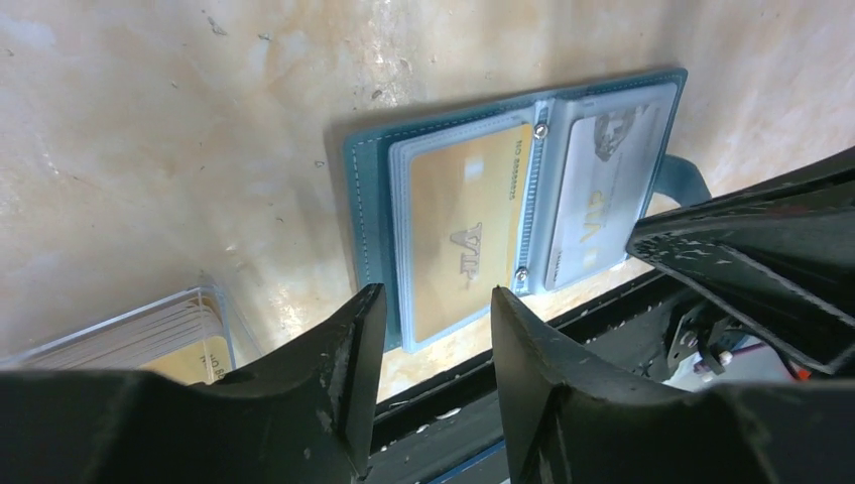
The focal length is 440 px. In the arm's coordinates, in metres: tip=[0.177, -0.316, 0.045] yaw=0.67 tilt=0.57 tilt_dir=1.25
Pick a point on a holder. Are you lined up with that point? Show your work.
Holder: at (365, 202)
Spot straight below the gripper: (406, 264)
Error right in the picture ≈ -0.011 m
Error up in the picture ≈ 0.025 m
Picture right, in the arm's axes = (cos(yaw), sin(yaw)) = (cos(0.67), sin(0.67)) = (0.784, 0.621)
Picture up, in the arm's axes = (-sin(yaw), cos(yaw)) = (-0.621, 0.784)
Move = error right · picture right + error up · picture up = -0.011 · (0.784, 0.621) + 0.025 · (-0.621, 0.784) = (-0.024, 0.013) m
New position = tip + move = (0.177, -0.316) + (-0.024, 0.013) = (0.153, -0.303) m
Length of the move = √((-0.024)² + 0.013²) = 0.027 m
Lined up (within 0.02 m)? 0.027 ≥ 0.02, so no
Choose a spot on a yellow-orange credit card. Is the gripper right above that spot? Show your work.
Yellow-orange credit card: at (464, 232)
Spot straight below the gripper: (406, 264)
Error right in the picture ≈ 0.026 m
Error up in the picture ≈ 0.007 m
Picture right, in the arm's axes = (cos(yaw), sin(yaw)) = (cos(0.67), sin(0.67)) = (0.784, 0.621)
Picture up, in the arm's axes = (-sin(yaw), cos(yaw)) = (-0.621, 0.784)
Move = error right · picture right + error up · picture up = 0.026 · (0.784, 0.621) + 0.007 · (-0.621, 0.784) = (0.016, 0.022) m
New position = tip + move = (0.177, -0.316) + (0.016, 0.022) = (0.193, -0.294) m
Length of the move = √(0.016² + 0.022²) = 0.027 m
Lined up (within 0.02 m)? 0.027 ≥ 0.02, so no
